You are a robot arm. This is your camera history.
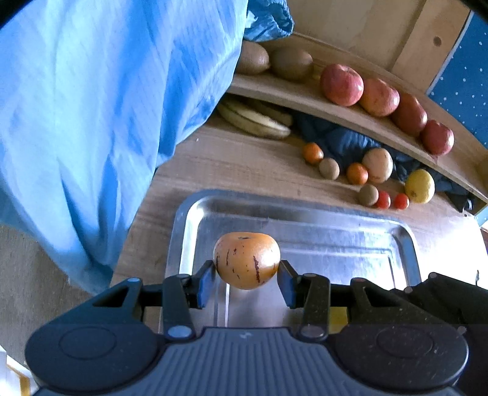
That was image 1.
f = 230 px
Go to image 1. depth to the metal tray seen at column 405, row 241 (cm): 25.4
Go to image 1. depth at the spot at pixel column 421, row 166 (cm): 31.1
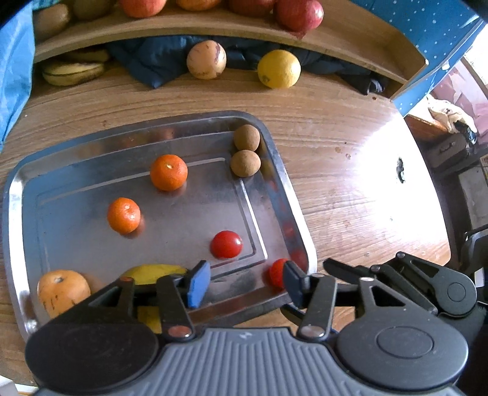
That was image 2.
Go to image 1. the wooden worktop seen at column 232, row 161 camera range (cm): 27.5
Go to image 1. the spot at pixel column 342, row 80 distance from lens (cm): 23.7
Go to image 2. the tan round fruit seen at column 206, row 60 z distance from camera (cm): 21.9
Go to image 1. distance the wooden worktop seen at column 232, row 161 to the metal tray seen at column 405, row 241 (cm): 26.2
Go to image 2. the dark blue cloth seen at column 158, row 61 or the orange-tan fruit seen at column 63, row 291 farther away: dark blue cloth
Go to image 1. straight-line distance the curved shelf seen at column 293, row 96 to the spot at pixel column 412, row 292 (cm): 26.4
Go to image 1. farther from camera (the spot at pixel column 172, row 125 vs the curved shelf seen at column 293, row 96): curved shelf seen at column 293, row 96
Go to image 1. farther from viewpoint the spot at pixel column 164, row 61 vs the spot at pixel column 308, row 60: spot at pixel column 308, row 60
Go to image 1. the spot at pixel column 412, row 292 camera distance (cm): 13.7
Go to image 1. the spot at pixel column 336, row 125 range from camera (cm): 28.4
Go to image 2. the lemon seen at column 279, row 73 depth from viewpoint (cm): 24.1
